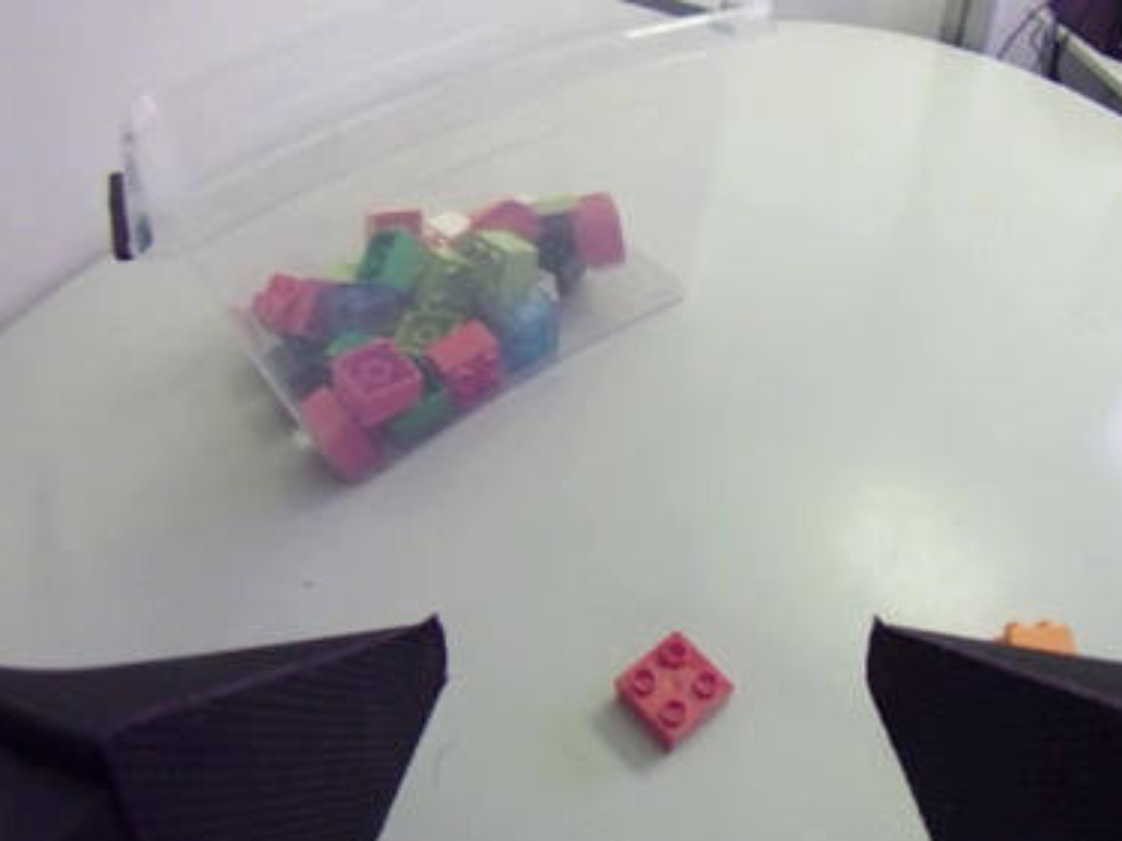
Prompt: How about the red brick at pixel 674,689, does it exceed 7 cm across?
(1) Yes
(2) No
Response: (2) No

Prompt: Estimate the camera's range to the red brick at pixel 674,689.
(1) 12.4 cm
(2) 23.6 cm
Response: (2) 23.6 cm

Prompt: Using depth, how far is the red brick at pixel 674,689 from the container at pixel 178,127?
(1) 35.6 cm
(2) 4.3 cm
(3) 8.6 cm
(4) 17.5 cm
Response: (1) 35.6 cm

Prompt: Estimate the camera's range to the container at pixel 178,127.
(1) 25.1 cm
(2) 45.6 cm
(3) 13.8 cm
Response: (1) 25.1 cm

